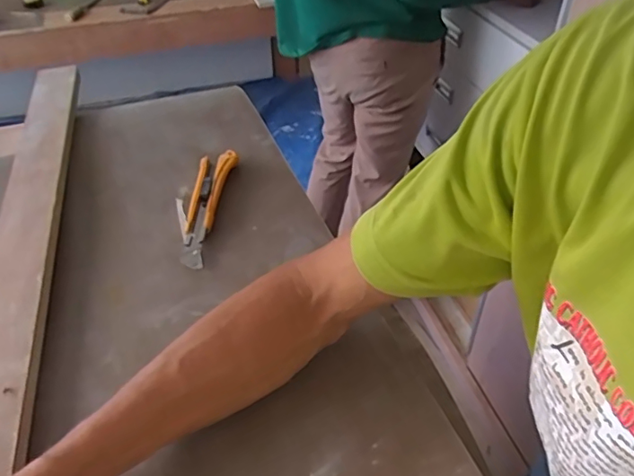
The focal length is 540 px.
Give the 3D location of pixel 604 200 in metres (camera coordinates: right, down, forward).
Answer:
(0.122, -0.016, 0.231)

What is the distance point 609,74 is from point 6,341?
0.47m

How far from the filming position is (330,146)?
63.68 inches

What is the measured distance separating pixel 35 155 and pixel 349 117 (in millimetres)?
870

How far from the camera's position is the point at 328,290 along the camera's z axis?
1.261 feet

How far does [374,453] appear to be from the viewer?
38.4cm

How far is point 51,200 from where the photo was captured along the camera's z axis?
23.34 inches

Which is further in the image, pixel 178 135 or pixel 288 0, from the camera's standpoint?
pixel 288 0

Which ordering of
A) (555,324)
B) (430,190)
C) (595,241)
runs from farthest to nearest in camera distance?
(430,190) > (555,324) > (595,241)

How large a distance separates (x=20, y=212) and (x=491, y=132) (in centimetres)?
50.2

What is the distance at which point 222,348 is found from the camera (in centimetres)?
37.1

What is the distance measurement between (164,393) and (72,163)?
16.14 inches

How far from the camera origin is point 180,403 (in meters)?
0.35

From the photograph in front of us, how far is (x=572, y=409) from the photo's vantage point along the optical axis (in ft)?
0.88

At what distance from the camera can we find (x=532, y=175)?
0.879 feet

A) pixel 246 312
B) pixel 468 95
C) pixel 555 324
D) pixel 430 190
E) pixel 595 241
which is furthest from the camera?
pixel 468 95

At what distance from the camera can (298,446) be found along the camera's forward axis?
385mm

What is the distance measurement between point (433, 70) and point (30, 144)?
85.7 cm

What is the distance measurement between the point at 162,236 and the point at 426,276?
1.047ft

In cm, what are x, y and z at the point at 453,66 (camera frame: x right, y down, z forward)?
(34.4, -43.2, 136.5)

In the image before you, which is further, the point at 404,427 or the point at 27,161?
the point at 27,161

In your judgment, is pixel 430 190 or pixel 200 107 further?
pixel 200 107

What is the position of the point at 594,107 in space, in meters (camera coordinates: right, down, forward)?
(0.121, -0.057, 0.237)
